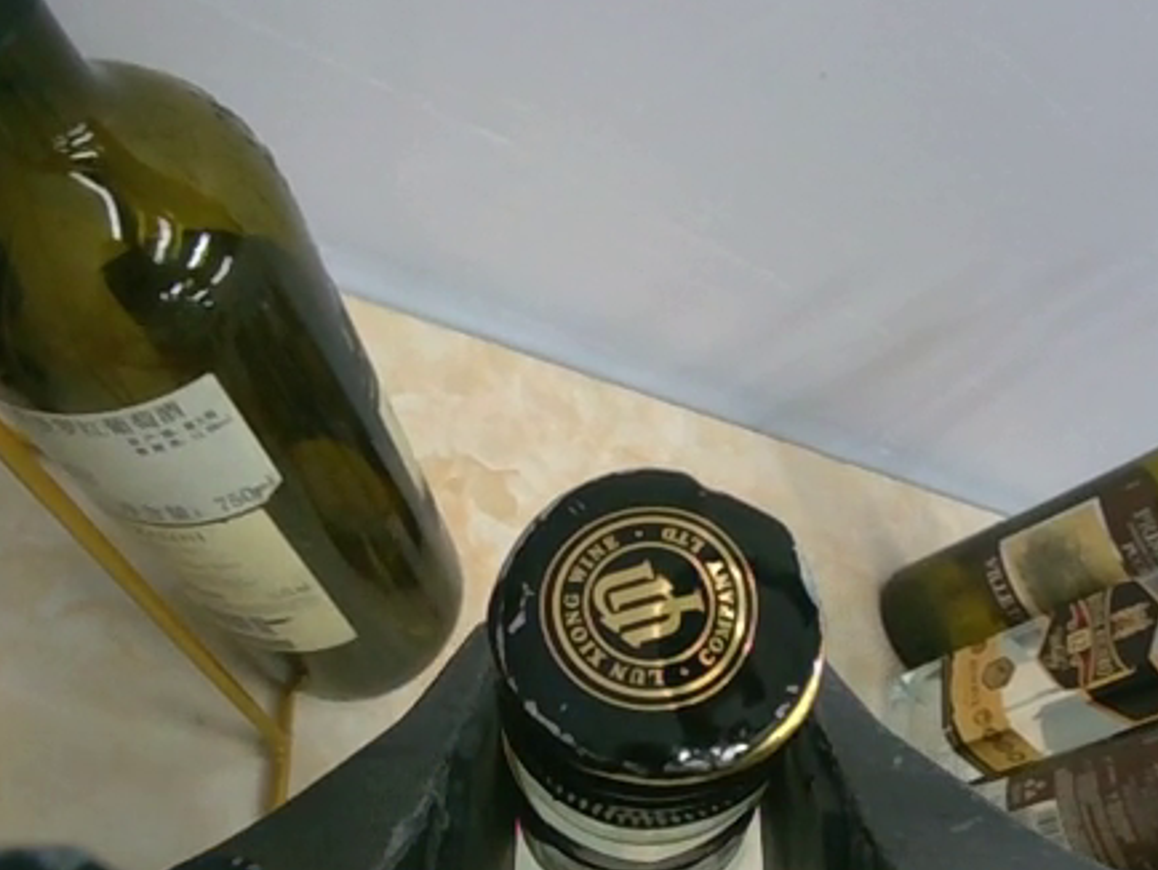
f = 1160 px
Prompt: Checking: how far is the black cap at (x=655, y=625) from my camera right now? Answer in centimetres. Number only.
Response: 10.2

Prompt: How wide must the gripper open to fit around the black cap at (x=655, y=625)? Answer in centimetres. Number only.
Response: 3.0

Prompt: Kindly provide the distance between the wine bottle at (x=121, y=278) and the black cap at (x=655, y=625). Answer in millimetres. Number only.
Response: 155

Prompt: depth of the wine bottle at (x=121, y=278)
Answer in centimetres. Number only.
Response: 21.1

